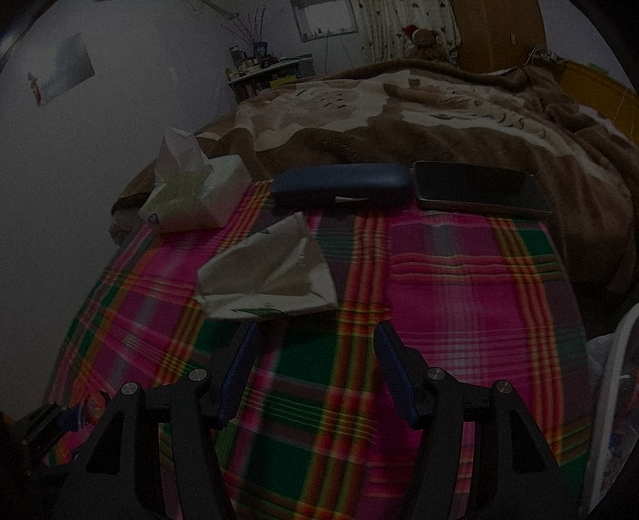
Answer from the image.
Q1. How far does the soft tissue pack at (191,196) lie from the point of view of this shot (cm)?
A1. From the lens, the soft tissue pack at (191,196) is about 23.9 centimeters away.

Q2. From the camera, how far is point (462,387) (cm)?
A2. From the lens, point (462,387) is about 6.8 centimeters away.

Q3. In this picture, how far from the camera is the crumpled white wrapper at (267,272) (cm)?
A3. The z-distance from the camera to the crumpled white wrapper at (267,272) is 16.9 centimeters.

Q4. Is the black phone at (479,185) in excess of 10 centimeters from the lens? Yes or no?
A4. Yes.

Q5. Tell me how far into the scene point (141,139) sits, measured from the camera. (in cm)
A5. From the viewpoint of this photo, point (141,139) is 106.7 centimeters away.

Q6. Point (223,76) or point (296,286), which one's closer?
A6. The nearer to the camera, of point (296,286) and point (223,76), is point (296,286).

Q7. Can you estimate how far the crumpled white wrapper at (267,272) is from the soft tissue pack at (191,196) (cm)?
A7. Measured point to point, the soft tissue pack at (191,196) and the crumpled white wrapper at (267,272) are 14.7 centimeters apart.

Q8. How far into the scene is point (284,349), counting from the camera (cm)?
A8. Point (284,349) sits 15.1 centimeters from the camera.

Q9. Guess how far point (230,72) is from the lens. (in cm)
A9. The distance from the camera to point (230,72) comes out to 164.4 centimeters.

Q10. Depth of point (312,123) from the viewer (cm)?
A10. Point (312,123) sits 58.3 centimeters from the camera.

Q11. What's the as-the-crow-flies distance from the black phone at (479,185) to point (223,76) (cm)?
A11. The actual distance between the black phone at (479,185) and point (223,76) is close to 234.4 centimeters.

